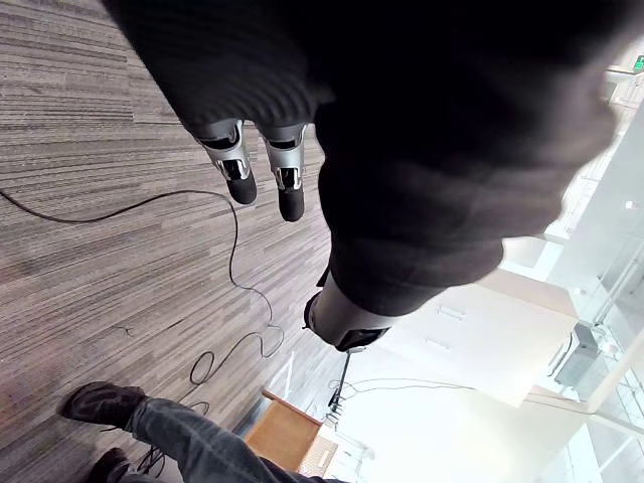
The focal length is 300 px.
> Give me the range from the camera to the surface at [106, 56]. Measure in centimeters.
55.3
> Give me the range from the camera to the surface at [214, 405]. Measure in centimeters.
139.8
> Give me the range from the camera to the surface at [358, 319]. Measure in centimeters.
11.3
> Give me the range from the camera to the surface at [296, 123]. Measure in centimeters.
9.9
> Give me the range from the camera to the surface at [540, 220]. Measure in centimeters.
7.7
